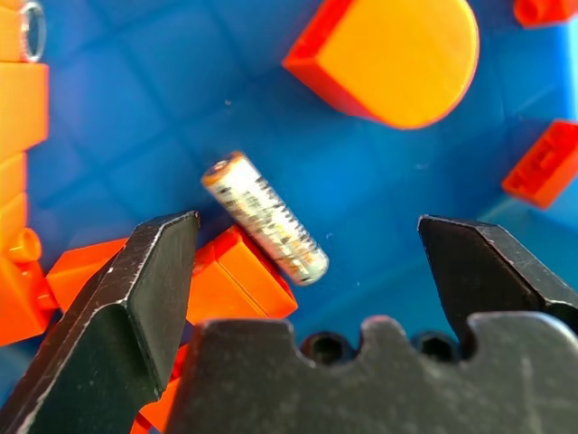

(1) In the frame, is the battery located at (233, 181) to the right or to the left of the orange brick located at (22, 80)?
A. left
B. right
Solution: B
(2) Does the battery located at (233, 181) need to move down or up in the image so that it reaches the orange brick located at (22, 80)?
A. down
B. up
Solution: B
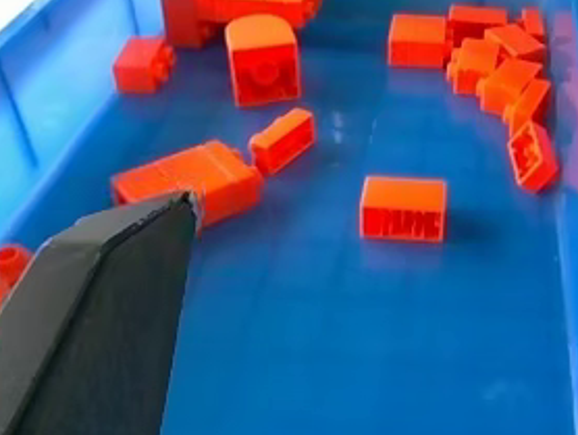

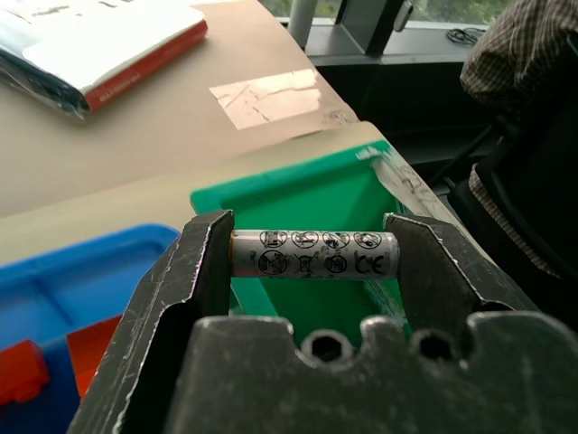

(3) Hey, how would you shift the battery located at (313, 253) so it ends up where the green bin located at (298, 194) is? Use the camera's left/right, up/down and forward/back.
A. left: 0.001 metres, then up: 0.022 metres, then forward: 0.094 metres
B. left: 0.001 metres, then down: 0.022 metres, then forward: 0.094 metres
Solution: A
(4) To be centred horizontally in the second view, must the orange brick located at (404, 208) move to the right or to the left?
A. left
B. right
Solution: A
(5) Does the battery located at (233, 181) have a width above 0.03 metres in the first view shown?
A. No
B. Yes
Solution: A
